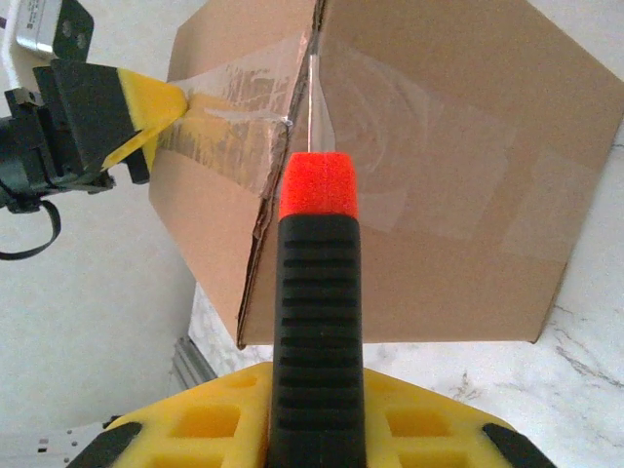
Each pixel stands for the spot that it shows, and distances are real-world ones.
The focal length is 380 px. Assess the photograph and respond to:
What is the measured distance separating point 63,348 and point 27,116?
607 millimetres

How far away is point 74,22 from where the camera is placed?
25.7 centimetres

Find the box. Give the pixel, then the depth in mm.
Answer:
[438, 196], 136 mm

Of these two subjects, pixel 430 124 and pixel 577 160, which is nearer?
pixel 430 124

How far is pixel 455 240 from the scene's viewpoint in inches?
5.81

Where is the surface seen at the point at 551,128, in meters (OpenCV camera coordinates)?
(0.097, -0.044, 0.155)

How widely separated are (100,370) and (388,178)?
78.3 cm

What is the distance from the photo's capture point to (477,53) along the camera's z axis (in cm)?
12.5

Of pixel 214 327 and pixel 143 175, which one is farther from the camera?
pixel 214 327

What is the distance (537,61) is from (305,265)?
13.3 centimetres

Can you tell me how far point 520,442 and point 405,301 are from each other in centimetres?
8.7

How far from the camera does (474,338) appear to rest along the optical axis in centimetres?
17.1

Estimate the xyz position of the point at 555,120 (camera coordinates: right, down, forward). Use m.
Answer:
(0.099, -0.047, 0.154)

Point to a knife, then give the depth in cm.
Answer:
[314,322], 6.0 cm

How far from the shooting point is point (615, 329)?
0.17 meters

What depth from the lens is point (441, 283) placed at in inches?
5.95

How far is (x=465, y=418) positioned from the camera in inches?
2.58

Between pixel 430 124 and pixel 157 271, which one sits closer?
pixel 430 124

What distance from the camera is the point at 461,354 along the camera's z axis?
9.25 inches
